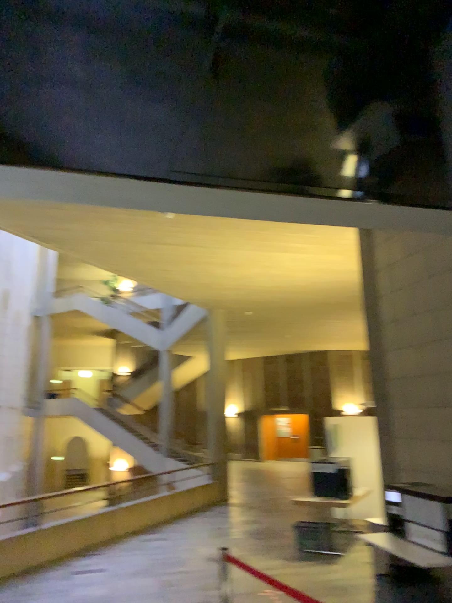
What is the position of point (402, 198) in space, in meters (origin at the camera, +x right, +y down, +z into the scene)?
(0.88, -0.48, 2.46)

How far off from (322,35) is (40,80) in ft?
2.76

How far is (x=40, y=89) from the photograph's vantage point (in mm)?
1560

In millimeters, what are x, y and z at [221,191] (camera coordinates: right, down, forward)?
(-17, -486, 2334)

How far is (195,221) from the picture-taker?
259 cm

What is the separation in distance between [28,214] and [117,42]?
132 centimetres

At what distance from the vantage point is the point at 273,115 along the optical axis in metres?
1.73

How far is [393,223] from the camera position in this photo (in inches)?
101

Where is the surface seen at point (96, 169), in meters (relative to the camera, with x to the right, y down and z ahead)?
(-0.54, -0.52, 2.08)

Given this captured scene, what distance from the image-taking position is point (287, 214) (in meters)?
2.52

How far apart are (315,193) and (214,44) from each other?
1078 millimetres

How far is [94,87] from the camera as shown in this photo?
1.55 m

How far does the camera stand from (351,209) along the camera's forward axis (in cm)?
252

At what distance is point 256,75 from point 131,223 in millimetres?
1230

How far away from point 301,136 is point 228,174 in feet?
1.47

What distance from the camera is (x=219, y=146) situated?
197 centimetres

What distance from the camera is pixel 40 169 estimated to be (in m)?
2.08
